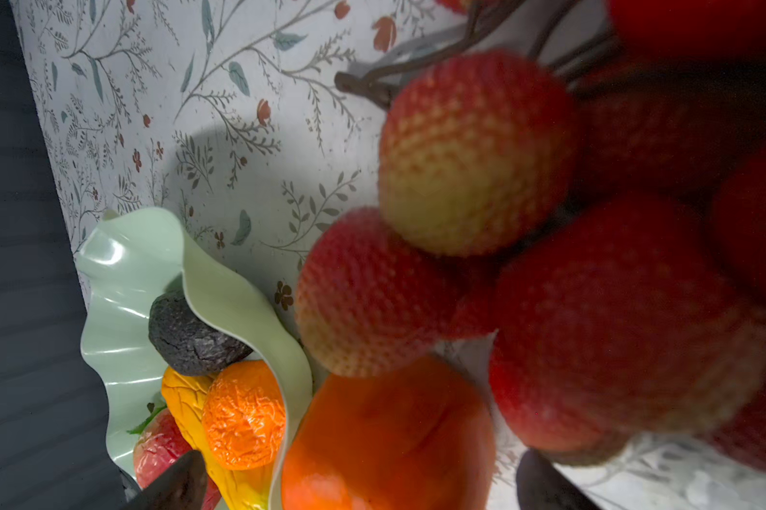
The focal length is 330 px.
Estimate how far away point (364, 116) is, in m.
0.14
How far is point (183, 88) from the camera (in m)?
0.21
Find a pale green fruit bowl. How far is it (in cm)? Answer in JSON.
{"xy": [141, 257], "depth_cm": 19.7}
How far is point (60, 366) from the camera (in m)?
0.50
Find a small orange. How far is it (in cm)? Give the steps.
Pixel: (245, 408)
Edge pixels: (229, 366), (258, 466)
Apparent size = sqrt((258 - 229)^2 + (466 - 366)^2) = 104 px
Physical size: about 5.1 cm
Depth = focal length * physical size / apparent size = 330 * 5.1 / 104 = 16.2 cm
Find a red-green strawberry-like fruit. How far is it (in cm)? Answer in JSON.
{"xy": [629, 328], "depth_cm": 4.9}
